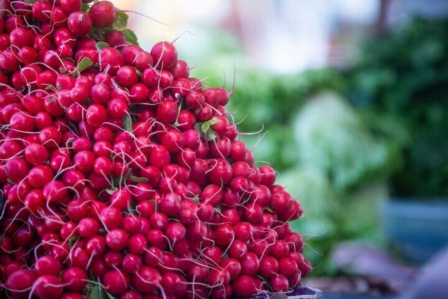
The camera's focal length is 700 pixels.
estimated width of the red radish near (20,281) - 29 mm
